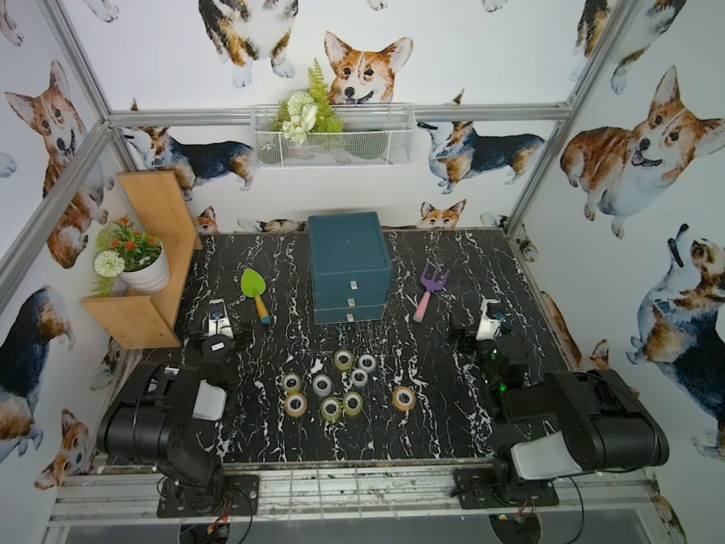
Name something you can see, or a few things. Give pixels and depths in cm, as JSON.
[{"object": "green trowel yellow handle", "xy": [252, 284], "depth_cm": 110.0}, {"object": "wooden shelf", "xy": [167, 212], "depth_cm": 107.3}]
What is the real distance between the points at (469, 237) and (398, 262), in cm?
27.9
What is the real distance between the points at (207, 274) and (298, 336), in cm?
36.4
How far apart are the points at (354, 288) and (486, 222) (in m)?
0.670
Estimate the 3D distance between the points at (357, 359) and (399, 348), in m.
0.119
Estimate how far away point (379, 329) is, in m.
1.005
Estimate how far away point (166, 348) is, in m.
0.974
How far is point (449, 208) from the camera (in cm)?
122.3
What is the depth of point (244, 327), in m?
0.854
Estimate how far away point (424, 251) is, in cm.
119.2
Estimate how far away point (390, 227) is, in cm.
128.5
